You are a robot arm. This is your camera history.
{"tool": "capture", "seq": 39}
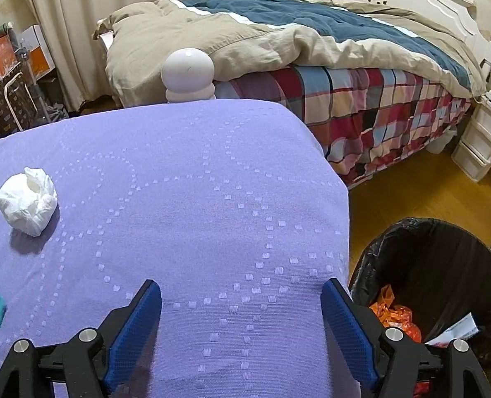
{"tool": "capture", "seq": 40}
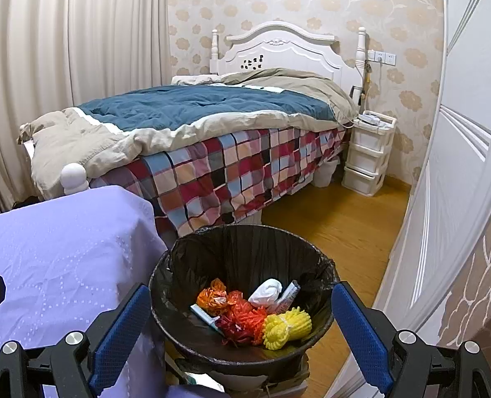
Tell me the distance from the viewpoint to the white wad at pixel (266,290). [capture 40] Approximately 403 millimetres
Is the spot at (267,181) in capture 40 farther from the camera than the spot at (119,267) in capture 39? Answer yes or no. Yes
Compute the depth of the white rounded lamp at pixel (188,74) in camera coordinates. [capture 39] Approximately 239 millimetres
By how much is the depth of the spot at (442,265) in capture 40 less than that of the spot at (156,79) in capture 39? 90 millimetres
